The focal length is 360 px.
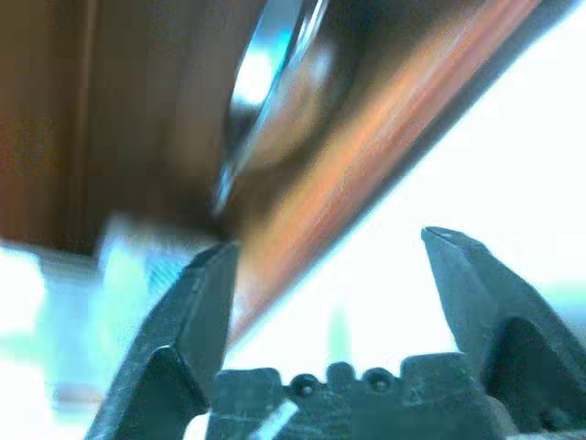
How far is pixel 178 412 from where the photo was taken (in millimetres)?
70

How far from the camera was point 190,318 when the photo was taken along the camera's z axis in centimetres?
7.2

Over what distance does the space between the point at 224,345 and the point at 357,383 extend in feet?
0.13

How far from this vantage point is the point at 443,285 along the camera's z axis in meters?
0.10

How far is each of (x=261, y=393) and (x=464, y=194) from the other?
0.10m

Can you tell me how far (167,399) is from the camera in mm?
68

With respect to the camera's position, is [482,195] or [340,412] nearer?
[340,412]

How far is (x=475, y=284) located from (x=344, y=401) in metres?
0.04

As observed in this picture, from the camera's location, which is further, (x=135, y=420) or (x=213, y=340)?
(x=213, y=340)

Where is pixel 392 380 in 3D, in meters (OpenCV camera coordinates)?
(0.018, 0.028, 0.062)

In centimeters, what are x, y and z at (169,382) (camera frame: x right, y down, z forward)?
(-2.3, 3.1, 6.8)

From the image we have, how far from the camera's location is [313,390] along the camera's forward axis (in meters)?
0.06

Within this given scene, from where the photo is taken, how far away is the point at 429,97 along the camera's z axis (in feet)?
0.39

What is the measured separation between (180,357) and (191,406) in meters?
0.02

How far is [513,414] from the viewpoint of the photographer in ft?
0.23

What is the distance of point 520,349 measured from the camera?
0.221ft

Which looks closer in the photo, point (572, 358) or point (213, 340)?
point (572, 358)

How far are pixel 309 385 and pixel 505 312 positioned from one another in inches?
1.57

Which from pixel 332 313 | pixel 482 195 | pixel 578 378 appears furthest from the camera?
pixel 332 313

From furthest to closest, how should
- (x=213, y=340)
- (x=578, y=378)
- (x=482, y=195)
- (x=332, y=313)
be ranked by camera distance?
(x=332, y=313), (x=482, y=195), (x=213, y=340), (x=578, y=378)

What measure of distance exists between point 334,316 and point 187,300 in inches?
4.36

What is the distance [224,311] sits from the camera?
9.5 centimetres

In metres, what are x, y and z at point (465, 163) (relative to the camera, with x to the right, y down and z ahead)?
(0.064, -0.020, 0.129)
